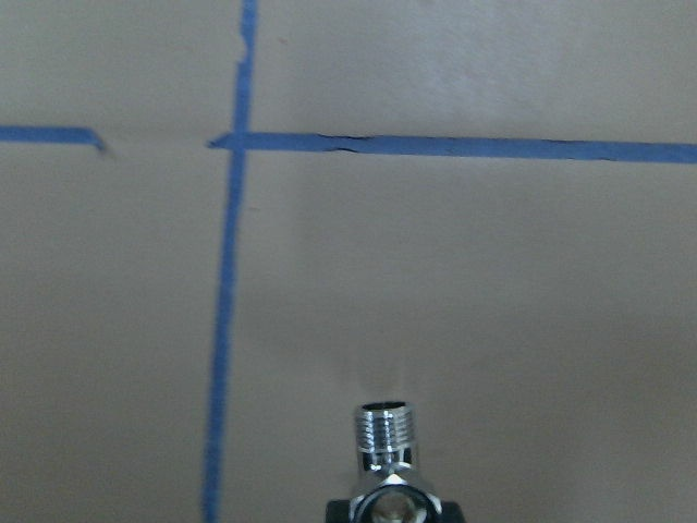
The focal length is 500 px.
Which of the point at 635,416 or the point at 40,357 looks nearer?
the point at 635,416

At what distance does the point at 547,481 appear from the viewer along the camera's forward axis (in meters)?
0.238

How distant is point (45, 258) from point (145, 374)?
0.090 m

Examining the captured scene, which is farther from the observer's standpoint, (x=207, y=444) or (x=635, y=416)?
(x=207, y=444)

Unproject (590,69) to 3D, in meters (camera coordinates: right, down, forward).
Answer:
(0.123, -0.097, 0.257)

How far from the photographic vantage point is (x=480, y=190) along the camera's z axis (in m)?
0.258

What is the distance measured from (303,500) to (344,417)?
0.046 meters

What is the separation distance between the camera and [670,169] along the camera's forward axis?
0.246 meters

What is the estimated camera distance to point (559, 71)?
259 mm

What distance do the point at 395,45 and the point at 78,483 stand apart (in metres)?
0.291

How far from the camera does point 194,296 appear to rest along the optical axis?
272mm

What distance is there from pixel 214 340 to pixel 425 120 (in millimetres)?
161

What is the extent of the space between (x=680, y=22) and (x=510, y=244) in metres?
0.142

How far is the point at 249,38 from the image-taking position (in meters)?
0.283

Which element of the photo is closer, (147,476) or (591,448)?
(591,448)

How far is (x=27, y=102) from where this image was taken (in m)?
0.299

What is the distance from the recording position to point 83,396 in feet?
0.904

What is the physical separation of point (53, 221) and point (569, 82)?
0.957ft

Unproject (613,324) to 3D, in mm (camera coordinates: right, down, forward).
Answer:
(127, 31, 242)

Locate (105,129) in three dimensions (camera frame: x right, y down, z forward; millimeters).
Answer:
(-141, -75, 290)

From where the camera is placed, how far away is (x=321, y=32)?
0.278m
